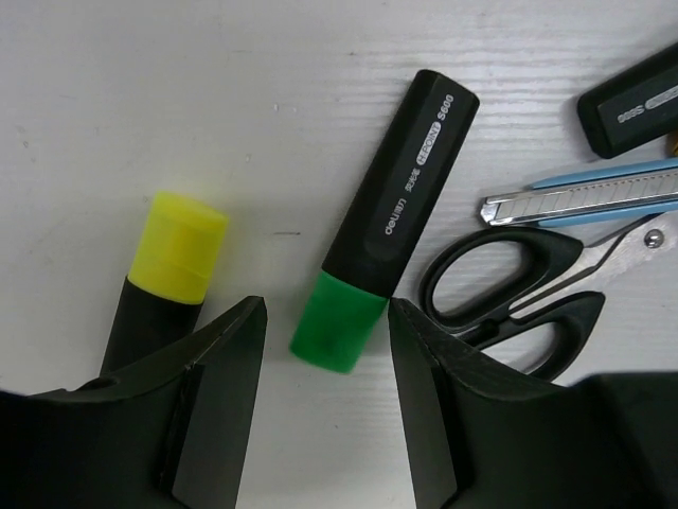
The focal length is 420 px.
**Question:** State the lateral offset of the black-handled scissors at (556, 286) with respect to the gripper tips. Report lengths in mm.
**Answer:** 84 millimeters right.

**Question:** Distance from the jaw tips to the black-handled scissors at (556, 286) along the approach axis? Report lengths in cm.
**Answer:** Something like 0.6 centimeters.

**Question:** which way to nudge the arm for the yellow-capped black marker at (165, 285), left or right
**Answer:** From what I can see, left.

